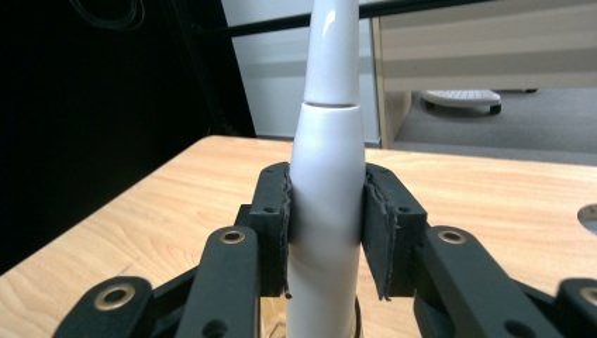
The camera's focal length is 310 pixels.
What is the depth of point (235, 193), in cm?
39.0
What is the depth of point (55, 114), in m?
0.992
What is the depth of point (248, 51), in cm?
145.1
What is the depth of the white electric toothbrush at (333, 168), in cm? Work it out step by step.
Actual size ≈ 2.2 cm
Edge pixels: (290, 168), (363, 169)
Size in pixels = √((363 - 290)² + (169 - 168)²) = 73 px
Distance = focal length × actual size / size in pixels = 310 × 2.2 / 73 = 9.3 cm
